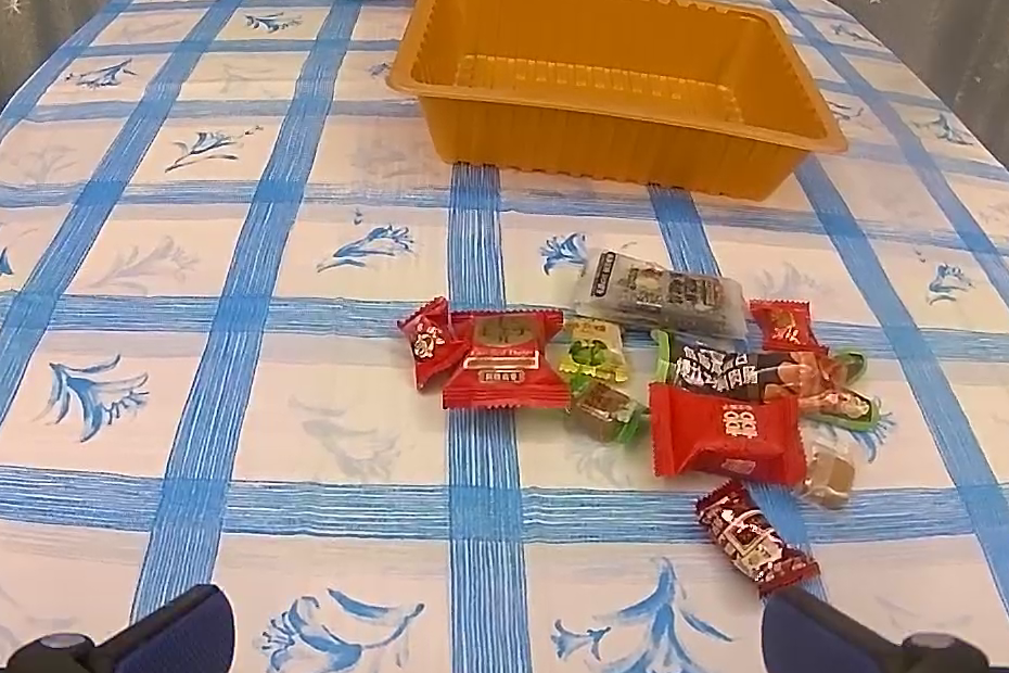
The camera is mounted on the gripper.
width across the red biscuit packet at column 698, row 431 = 1.2 inches.
far object the red biscuit packet at column 698, row 431 vs the orange tray = The orange tray.
d(the orange tray at column 523, row 68, the red biscuit packet at column 698, row 431) = 14.7 inches.
